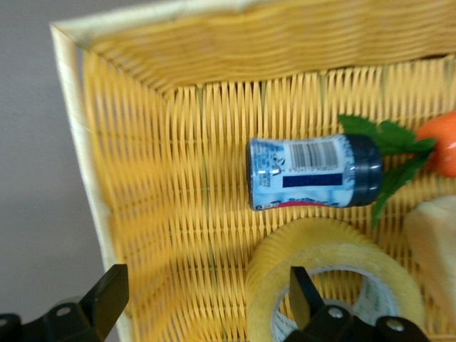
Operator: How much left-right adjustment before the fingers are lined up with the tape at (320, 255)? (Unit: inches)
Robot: Best guess: 2.6 inches to the right.
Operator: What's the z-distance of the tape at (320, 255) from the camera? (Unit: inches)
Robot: Depth: 6.5 inches.
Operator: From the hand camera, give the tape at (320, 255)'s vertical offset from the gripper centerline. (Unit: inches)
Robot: 0.4 inches up in the tool frame.
